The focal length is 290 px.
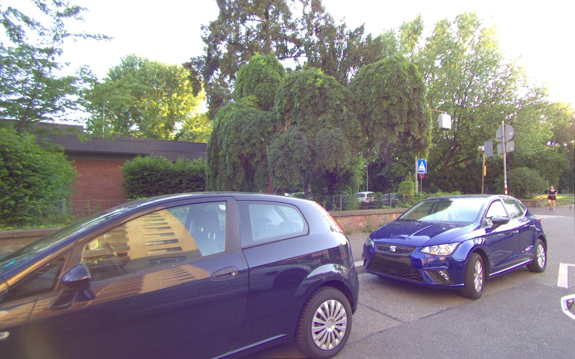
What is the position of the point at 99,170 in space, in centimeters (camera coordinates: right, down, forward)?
(-951, -55, 1479)

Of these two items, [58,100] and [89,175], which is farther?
[89,175]

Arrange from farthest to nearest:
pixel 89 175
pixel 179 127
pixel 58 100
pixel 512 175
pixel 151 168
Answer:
pixel 179 127
pixel 512 175
pixel 89 175
pixel 151 168
pixel 58 100

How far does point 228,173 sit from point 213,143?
4.52 feet

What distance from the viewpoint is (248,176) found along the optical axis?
11.4 meters

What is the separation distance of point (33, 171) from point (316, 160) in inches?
268

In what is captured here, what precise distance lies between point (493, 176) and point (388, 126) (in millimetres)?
24151

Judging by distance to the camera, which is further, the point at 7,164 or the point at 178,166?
the point at 178,166

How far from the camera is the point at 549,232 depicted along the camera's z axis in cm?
1016

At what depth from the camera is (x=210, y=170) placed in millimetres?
10789

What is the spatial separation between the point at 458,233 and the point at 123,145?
15030mm

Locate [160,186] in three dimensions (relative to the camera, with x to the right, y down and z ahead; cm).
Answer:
(-595, 20, 1356)

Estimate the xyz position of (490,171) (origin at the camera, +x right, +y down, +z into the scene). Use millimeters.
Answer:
(18755, -881, 27466)

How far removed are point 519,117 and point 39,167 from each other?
1328 inches

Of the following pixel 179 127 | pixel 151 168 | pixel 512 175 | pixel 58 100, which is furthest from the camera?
pixel 179 127

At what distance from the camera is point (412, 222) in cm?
490

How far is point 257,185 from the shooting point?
974 cm

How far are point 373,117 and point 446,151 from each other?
28773 millimetres

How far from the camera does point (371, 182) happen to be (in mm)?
39613

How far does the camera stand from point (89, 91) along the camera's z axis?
8393mm

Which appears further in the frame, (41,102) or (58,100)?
(58,100)

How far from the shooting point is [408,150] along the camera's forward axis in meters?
10.3

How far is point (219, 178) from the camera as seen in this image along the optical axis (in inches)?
406
